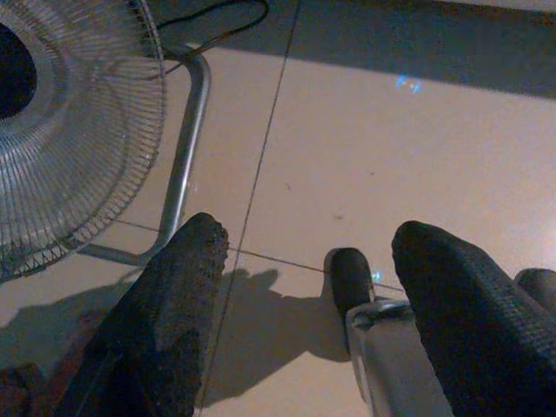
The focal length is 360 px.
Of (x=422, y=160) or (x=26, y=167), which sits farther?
(x=422, y=160)

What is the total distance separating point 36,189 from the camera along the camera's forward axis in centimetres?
40.7

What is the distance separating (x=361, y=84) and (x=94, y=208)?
494 mm

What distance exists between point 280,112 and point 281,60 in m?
0.10

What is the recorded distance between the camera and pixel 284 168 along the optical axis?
0.66 meters

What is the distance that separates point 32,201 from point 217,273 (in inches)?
16.19

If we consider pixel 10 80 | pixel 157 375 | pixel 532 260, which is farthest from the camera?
pixel 532 260

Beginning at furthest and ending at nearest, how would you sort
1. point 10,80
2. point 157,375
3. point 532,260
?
point 532,260 > point 10,80 > point 157,375

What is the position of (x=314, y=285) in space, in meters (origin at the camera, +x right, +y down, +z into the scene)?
(0.066, 0.139, 0.634)

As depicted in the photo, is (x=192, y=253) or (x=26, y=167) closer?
(x=192, y=253)

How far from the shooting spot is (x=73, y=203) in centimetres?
42.0

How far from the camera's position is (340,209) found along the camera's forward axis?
2.083 feet

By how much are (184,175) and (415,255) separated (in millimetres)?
612

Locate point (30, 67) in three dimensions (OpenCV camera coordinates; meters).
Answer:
(-0.255, -0.145, 0.362)

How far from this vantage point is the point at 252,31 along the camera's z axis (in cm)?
68.1

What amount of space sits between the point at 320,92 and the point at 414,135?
7.39 inches

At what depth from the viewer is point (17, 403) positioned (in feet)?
2.15

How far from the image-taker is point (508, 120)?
23.95 inches

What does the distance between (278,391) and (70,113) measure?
0.55 m

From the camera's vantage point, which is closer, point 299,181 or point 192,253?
point 192,253

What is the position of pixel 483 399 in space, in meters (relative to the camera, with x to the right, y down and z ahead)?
(0.037, 0.034, 0.062)

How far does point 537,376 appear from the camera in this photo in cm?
5.4

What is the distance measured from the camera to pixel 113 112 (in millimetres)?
424
